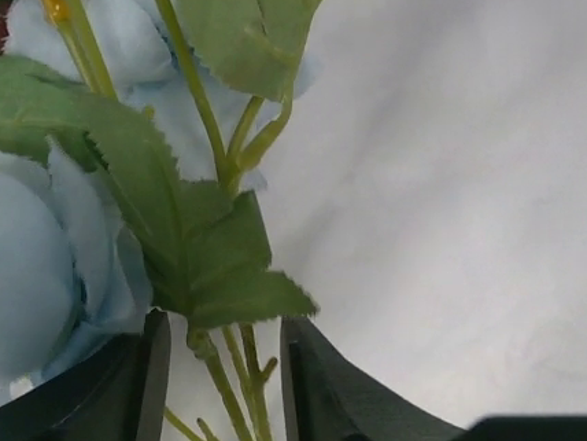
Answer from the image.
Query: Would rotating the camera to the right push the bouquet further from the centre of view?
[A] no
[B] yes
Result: [B]
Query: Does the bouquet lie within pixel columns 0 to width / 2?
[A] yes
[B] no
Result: [A]
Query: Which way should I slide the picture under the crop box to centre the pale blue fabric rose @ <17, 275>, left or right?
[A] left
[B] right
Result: [B]
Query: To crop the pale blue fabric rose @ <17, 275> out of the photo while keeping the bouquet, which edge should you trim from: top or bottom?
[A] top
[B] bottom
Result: [B]
